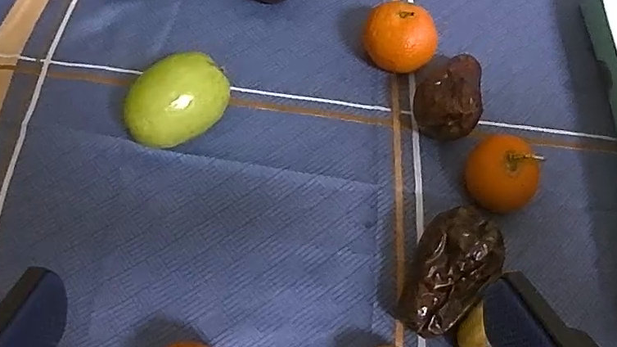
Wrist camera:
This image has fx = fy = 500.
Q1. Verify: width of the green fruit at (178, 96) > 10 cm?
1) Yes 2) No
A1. 2

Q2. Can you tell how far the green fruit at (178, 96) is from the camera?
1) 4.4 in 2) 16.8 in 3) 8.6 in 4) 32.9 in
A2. 3

